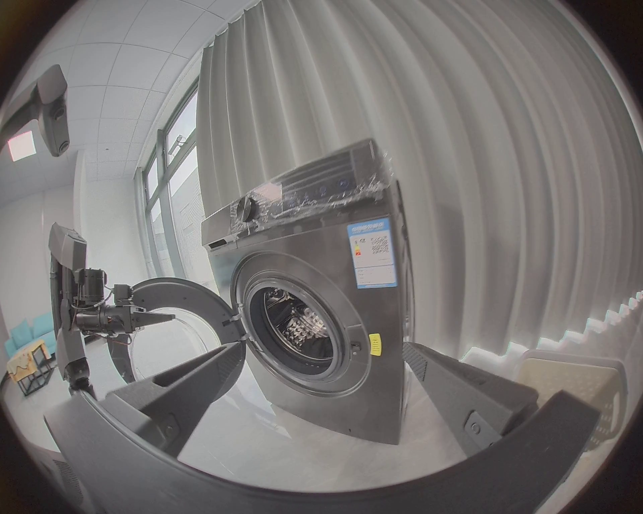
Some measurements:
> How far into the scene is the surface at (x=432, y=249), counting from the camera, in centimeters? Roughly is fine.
I'd estimate 62 centimeters.
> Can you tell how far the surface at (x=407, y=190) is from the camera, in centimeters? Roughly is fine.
That's 56 centimeters.
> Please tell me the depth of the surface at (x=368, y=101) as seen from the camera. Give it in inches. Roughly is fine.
Estimated at 21 inches.
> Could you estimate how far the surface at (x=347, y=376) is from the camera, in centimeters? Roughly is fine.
Maybe 37 centimeters.
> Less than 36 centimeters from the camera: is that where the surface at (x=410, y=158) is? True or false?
False.
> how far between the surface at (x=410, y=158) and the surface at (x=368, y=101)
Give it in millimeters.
They're about 293 millimeters apart.
